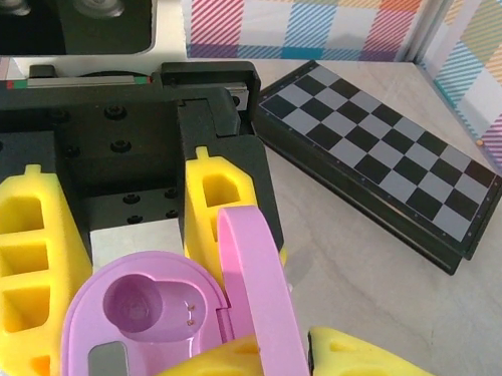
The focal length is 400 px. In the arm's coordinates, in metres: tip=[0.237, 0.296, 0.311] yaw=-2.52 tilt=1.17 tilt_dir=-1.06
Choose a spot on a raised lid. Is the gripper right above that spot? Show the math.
Raised lid: pixel (261, 291)
Going straight down, the gripper lands: below the picture
Gap right in the picture ≈ -0.012 m
Gap up in the picture ≈ 0.002 m
Picture right, in the arm's axes = (cos(yaw), sin(yaw)) = (cos(-2.52), sin(-2.52)) = (-0.813, -0.582)
Picture up, in the arm's axes = (-sin(yaw), cos(yaw)) = (0.582, -0.813)
Move = gap right × picture right + gap up × picture up = -0.012 × (-0.813, -0.582) + 0.002 × (0.582, -0.813) = (0.011, 0.005) m
Goal = tip + move = (0.237, 0.296) + (0.011, 0.005) = (0.248, 0.301) m
Length of the move = √(0.011² + 0.005²) = 0.012 m
Lined up (within 0.02 m)? 0.012 < 0.02, so yes
